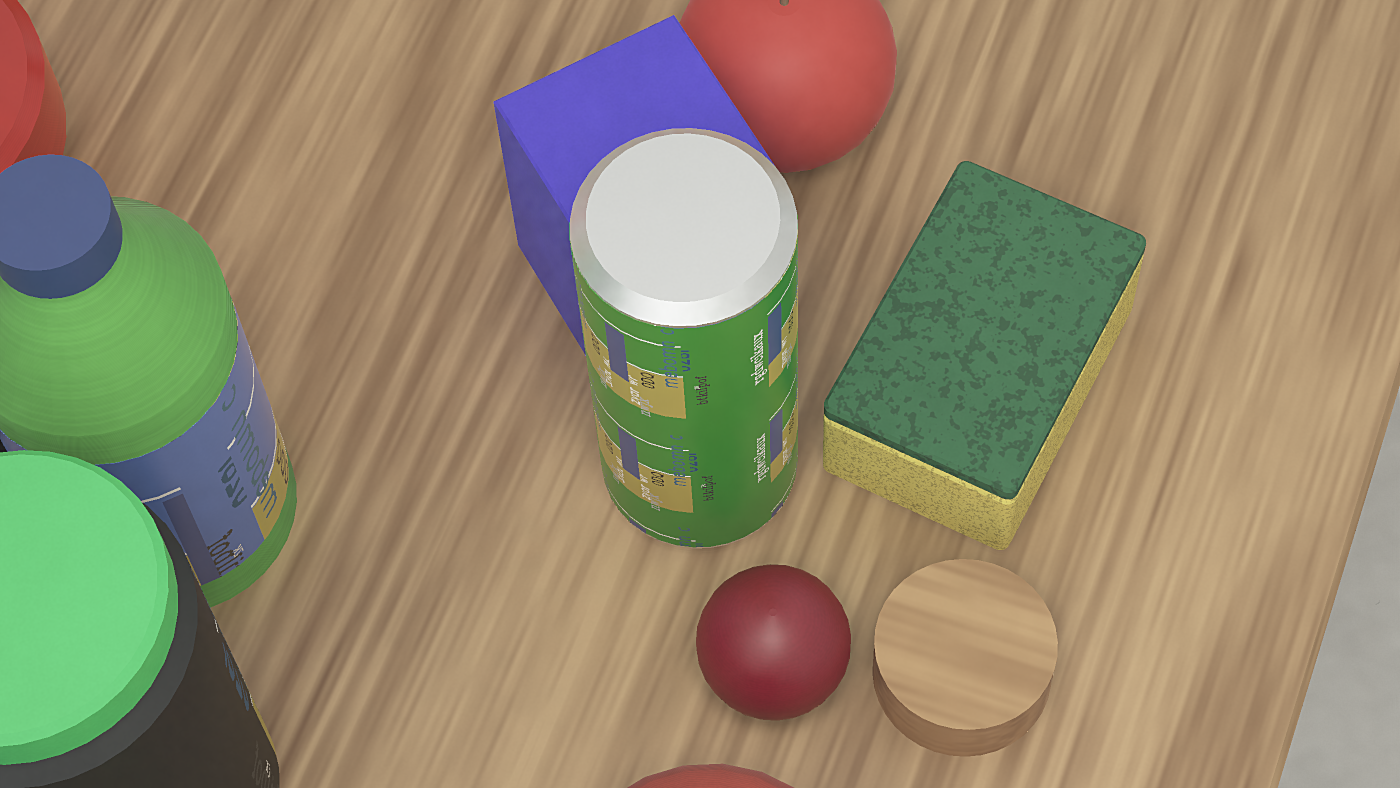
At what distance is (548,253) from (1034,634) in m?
0.166

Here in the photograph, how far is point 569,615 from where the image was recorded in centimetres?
76.9

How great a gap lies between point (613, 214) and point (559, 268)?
0.361ft

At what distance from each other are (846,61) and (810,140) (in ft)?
0.079

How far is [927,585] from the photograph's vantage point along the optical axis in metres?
0.748

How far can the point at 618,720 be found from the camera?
75.5 centimetres

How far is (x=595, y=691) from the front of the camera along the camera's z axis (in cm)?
75.9

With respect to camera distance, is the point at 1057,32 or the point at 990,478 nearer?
the point at 990,478

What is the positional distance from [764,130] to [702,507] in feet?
0.362

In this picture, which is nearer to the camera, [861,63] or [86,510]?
[86,510]

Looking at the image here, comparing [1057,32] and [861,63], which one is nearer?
[861,63]

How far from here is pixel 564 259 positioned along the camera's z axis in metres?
0.764

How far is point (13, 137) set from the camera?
80.2 centimetres

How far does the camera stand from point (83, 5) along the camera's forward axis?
0.862 metres

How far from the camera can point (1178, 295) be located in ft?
2.647

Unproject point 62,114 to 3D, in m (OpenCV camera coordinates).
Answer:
(-0.184, -0.081, 0.835)

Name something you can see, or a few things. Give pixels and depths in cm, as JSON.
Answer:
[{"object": "bottle", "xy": [138, 366], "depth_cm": 67.0}, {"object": "sponge", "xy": [981, 354], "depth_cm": 75.6}]

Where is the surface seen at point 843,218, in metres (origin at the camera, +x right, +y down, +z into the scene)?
(0.041, -0.050, 0.821)
